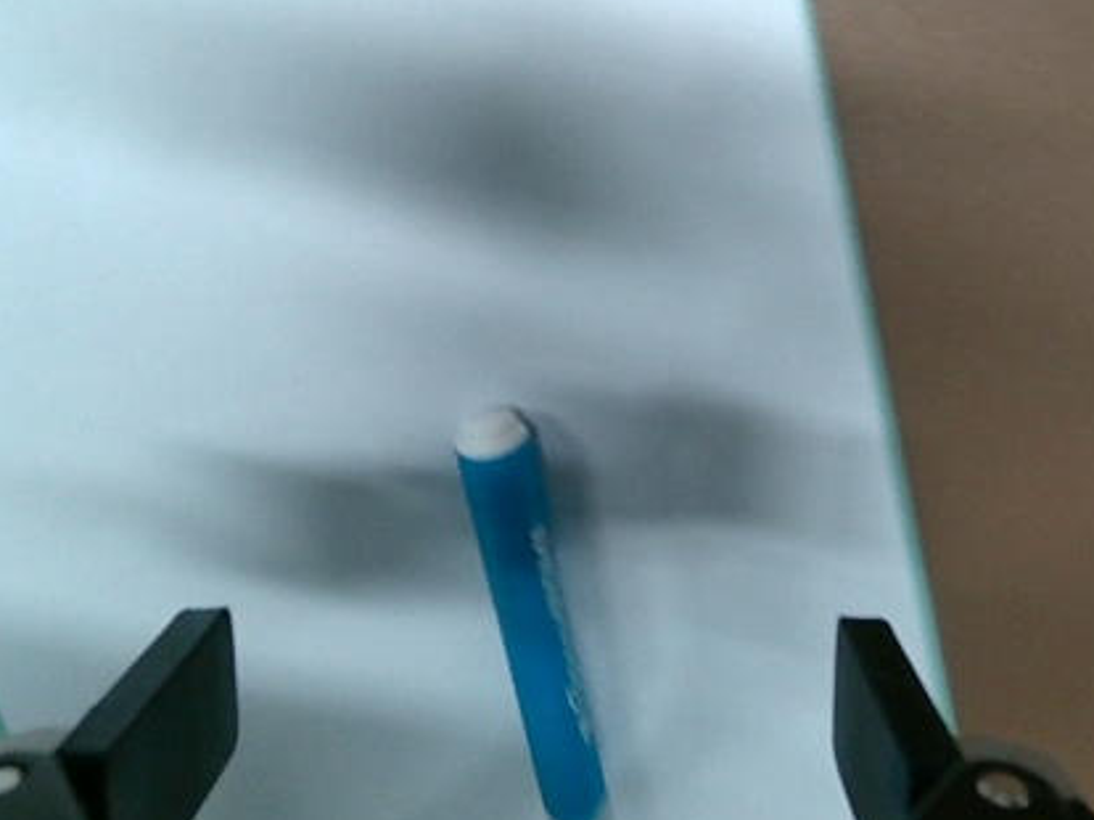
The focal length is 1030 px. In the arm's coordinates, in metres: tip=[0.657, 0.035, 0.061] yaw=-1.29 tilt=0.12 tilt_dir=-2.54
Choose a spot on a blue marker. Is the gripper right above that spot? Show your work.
Blue marker: pixel (532, 649)
Going straight down, the gripper lands at: (547, 497)
Gap right in the picture ≈ -0.004 m
Gap up in the picture ≈ -0.035 m
Picture right, in the arm's axes = (cos(yaw), sin(yaw)) = (cos(-1.29), sin(-1.29)) = (0.277, -0.961)
Picture up, in the arm's axes = (-sin(yaw), cos(yaw)) = (0.961, 0.277)
Move = gap right · picture right + gap up · picture up = -0.004 · (0.277, -0.961) + (-0.035) · (0.961, 0.277) = (-0.035, -0.006) m
New position = tip + move = (0.657, 0.035) + (-0.035, -0.006) = (0.622, 0.029) m
Length of the move = √((-0.035)² + (-0.006)²) = 0.036 m
Lined up (within 0.02 m)? 0.036 ≥ 0.02, so no
